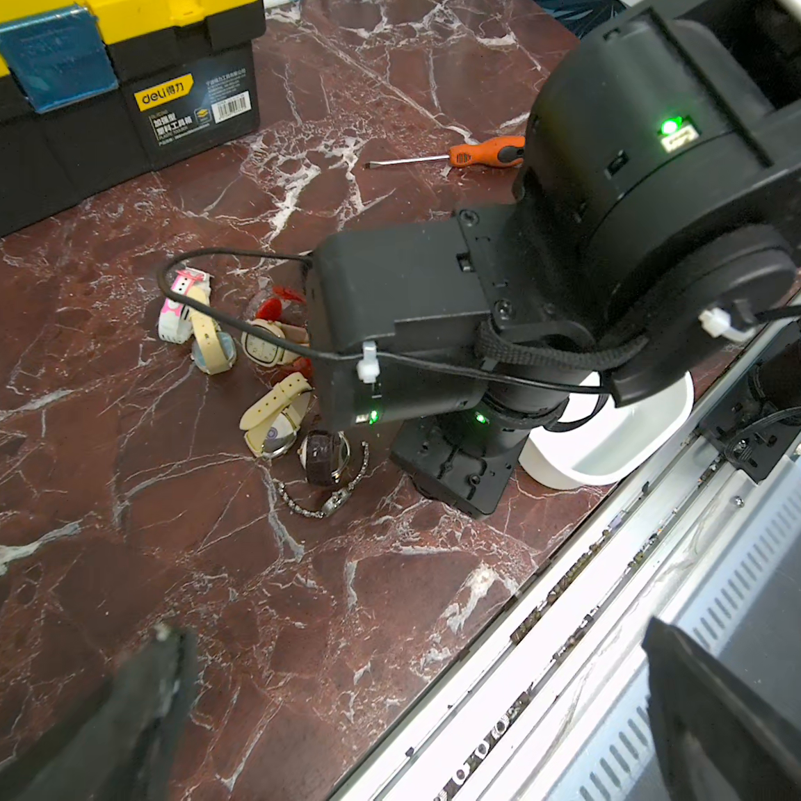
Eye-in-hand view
the red watch seen at <282, 302> depth from viewpoint ... 17.2 inches
side offset the red watch seen at <282, 302> ... left by 5.0 inches
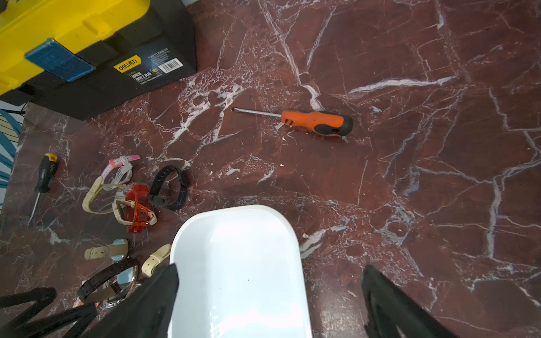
the orange screwdriver seen at <315, 121> depth from viewpoint ... 10.5 inches
side offset the orange screwdriver seen at <315, 121> ... right by 2.7 inches
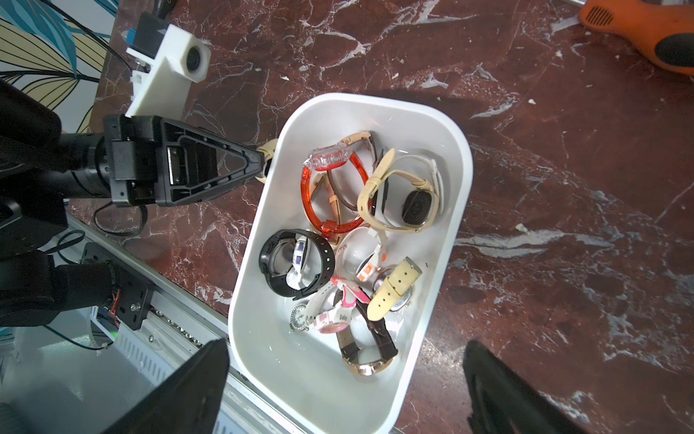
the storage box seen at <431, 112> depth from viewpoint ... 6.8 inches
side offset the storage box seen at <431, 112> ... right by 2.5 inches
